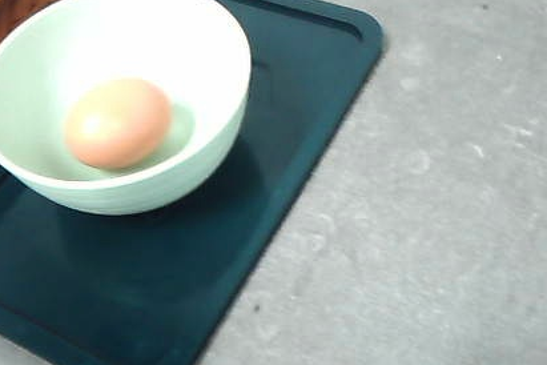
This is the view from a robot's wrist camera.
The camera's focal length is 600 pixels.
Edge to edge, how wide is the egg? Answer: Probably around 5.4 centimeters.
